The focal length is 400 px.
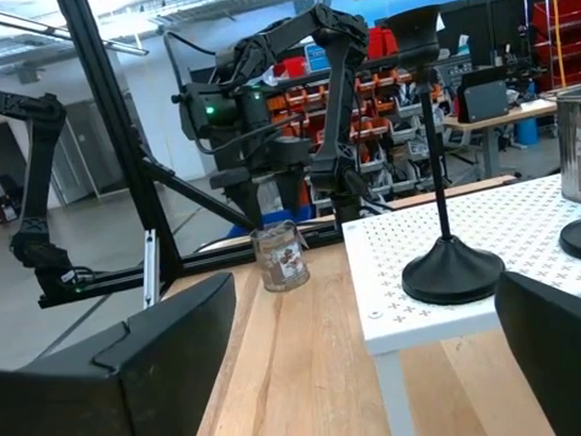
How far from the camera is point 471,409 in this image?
320mm

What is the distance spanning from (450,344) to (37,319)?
3.23m

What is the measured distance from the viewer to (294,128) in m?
2.42

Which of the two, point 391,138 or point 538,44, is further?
point 538,44

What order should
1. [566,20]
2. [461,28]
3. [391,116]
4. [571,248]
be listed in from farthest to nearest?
[461,28]
[566,20]
[391,116]
[571,248]

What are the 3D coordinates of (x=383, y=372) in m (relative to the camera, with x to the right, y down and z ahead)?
(0.058, 0.097, 0.242)

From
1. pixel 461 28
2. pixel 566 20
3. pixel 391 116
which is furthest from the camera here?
pixel 461 28

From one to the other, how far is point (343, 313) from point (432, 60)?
368 mm

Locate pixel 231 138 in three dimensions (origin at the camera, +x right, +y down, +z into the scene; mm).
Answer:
(-85, -118, 597)

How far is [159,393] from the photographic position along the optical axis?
2.83 inches

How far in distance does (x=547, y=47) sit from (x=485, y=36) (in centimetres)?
98.4

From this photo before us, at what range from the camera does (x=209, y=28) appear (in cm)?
466.2

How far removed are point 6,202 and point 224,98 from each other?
198.26 inches

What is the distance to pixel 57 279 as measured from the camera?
2.677 feet

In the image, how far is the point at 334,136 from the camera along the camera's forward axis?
2.340ft

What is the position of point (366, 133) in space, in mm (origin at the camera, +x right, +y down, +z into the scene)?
(466, -514, 2380)

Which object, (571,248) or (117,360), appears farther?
(571,248)

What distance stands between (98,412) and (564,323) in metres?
0.08

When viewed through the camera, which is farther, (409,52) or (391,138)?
(391,138)

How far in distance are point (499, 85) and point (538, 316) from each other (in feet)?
8.03

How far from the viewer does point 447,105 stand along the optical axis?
8.187 ft

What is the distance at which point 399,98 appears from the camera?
7.559ft

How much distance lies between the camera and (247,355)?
1.614 ft
